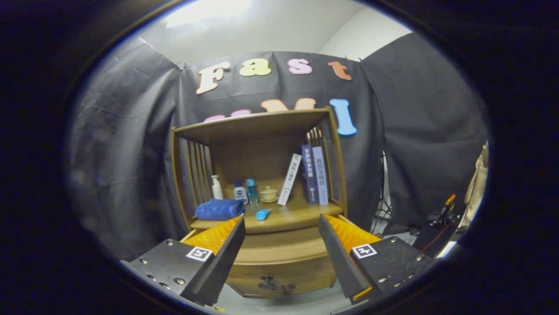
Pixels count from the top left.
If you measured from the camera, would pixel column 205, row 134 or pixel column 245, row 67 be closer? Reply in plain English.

That would be pixel column 205, row 134.

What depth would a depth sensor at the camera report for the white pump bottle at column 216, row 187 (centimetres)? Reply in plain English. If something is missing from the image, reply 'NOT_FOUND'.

Around 61.9 cm.

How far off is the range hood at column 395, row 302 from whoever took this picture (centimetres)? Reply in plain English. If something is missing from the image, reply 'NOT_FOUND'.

NOT_FOUND

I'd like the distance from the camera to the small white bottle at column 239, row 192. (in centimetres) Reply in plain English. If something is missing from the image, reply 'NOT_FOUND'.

Looks like 66.0 cm.

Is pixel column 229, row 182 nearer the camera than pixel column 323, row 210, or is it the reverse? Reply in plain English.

Closer: pixel column 323, row 210

